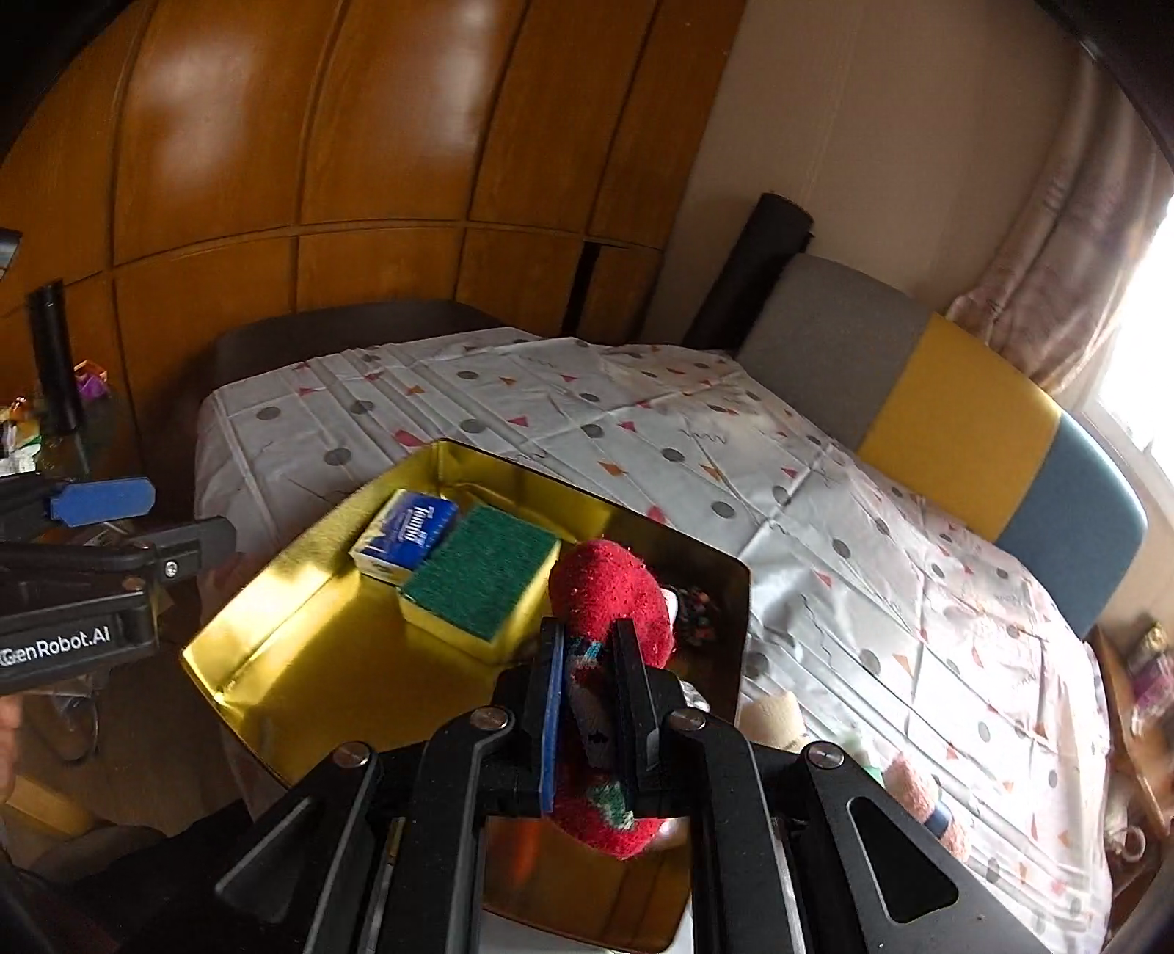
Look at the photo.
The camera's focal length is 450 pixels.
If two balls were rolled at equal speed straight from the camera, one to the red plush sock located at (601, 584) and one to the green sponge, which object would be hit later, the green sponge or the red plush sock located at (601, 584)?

The green sponge

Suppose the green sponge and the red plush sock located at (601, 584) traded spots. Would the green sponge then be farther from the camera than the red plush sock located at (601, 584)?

No

